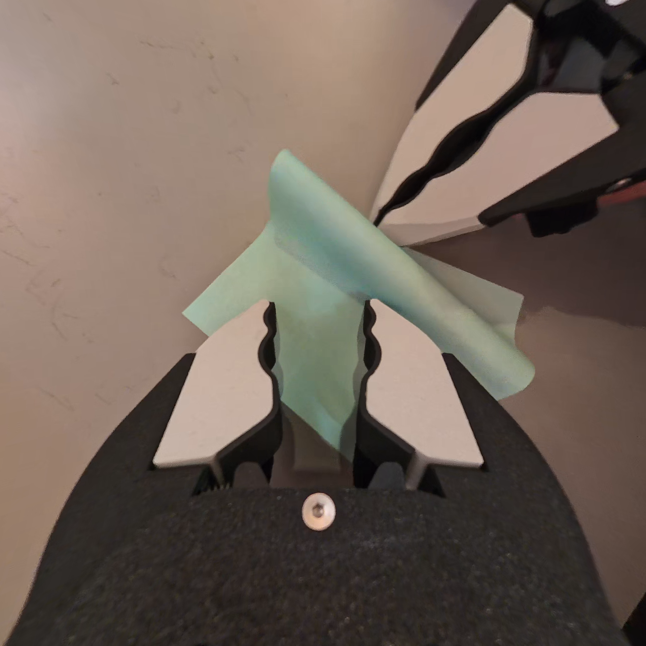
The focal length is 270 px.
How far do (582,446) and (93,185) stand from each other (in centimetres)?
30.2

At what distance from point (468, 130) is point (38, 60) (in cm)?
23.5

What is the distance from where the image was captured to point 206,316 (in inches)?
5.63

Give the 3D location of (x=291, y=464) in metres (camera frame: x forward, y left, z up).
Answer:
(0.137, 0.016, -0.071)

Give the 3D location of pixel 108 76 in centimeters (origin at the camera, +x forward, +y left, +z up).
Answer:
(15.5, 12.3, 14.1)

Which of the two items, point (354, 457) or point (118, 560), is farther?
point (354, 457)

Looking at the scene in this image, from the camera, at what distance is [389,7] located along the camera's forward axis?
0.177 meters

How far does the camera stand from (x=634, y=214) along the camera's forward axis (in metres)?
0.170

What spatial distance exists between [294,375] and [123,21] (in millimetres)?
231

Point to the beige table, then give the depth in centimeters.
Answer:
[122, 175], 14.9 centimeters

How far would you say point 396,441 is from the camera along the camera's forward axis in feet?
0.213

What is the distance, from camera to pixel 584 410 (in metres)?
0.152

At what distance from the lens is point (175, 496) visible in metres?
0.055

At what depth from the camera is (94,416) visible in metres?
0.132

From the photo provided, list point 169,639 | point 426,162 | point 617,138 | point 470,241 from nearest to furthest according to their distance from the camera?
point 169,639 → point 617,138 → point 426,162 → point 470,241

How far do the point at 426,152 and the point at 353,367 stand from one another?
0.106 meters

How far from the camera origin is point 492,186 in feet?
0.331

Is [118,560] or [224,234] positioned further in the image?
[224,234]
